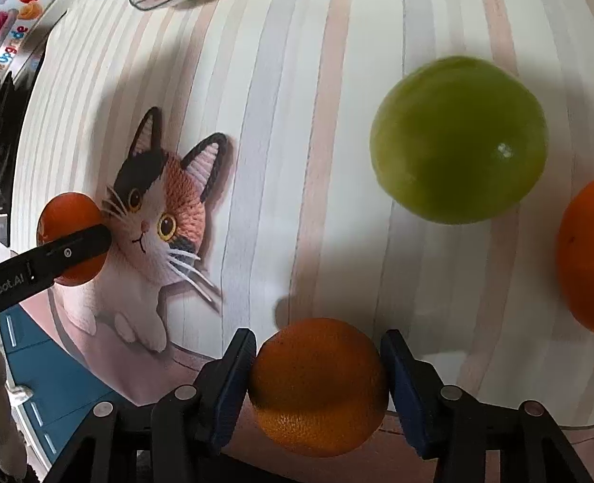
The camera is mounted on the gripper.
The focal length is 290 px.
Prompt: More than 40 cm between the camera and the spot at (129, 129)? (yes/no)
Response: No

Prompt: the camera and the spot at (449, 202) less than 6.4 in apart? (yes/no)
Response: Yes

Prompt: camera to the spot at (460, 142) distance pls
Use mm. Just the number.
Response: 64

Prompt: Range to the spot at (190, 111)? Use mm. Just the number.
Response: 156

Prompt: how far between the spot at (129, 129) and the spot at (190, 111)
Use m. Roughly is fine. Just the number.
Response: 0.06

